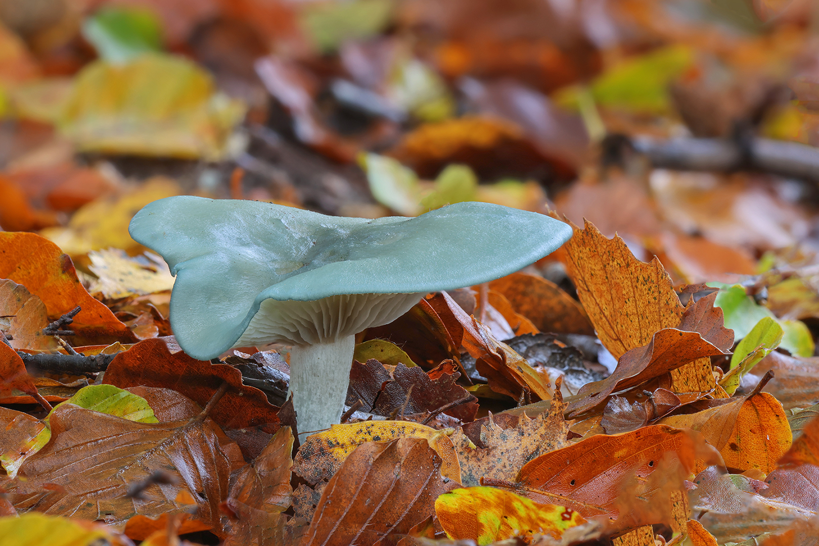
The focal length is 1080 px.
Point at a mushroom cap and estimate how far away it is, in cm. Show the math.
Pixel: (322, 258)
Edges: (138, 241), (571, 235)
Span in pixels = √((571 − 138)² + (241 − 235)²) = 433 px
True span ≈ 6.9 cm
Distance from the camera = focal length × true span / span in pixels = 1080 × 6.9 / 433 = 17.2 cm
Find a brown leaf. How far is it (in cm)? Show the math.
Pixel: (121, 468)
Edges: (21, 470), (229, 466)
Span in pixels = √((229 − 21)² + (470 − 466)²) = 208 px
True span ≈ 3.4 cm
Distance from the camera = focal length × true span / span in pixels = 1080 × 3.4 / 208 = 17.7 cm
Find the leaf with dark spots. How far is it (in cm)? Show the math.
Pixel: (192, 382)
Edges: (117, 354), (277, 418)
Span in pixels = √((277 − 117)² + (418 − 354)²) = 172 px
True span ≈ 3.1 cm
Distance from the camera = focal length × true span / span in pixels = 1080 × 3.1 / 172 = 19.5 cm
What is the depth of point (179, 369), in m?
0.19
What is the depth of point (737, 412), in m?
0.19
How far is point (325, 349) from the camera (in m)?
0.19
